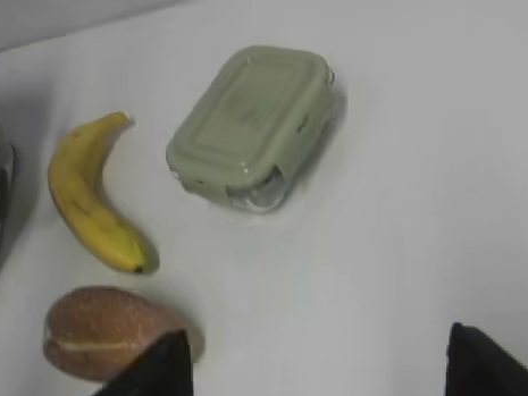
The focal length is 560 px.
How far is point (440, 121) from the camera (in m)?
0.46
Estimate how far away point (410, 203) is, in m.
0.42
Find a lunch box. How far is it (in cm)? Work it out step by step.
Pixel: (252, 119)
Endpoints: (208, 199), (302, 50)
Size in pixels = sqrt((302 - 208)**2 + (199 - 50)**2) = 176 px
Actual size ~ 14.8 cm
Depth = focal length * actual size / size in pixels = 560 * 14.8 / 176 = 47.1 cm
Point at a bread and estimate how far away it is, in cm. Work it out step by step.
Pixel: (99, 330)
Endpoints: (45, 357), (159, 304)
Size in pixels = sqrt((159 - 45)**2 + (357 - 304)**2) = 126 px
Actual size ~ 8.3 cm
Depth = focal length * actual size / size in pixels = 560 * 8.3 / 126 = 36.9 cm
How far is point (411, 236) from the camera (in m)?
0.41
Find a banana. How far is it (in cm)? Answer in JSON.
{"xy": [88, 204], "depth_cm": 47.2}
